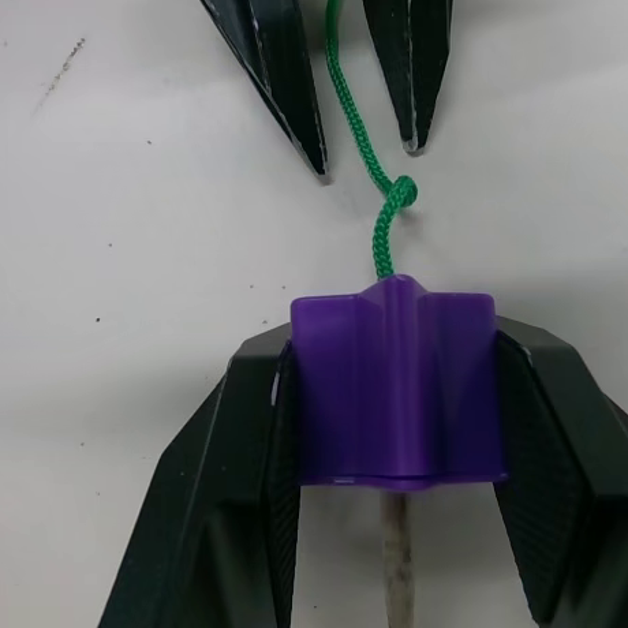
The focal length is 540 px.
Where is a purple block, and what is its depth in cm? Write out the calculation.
Location: (395, 358)
Endpoints: (390, 277), (404, 490)
Size in pixels = √((404 − 390)² + (490 − 277)²) = 213 px
Physical size ≈ 2.9 cm
Distance = focal length × physical size ÷ size in pixels = 540 × 2.9 ÷ 213 = 7.4 cm
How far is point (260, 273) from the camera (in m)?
0.10
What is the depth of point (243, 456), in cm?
6.2
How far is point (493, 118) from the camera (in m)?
0.11
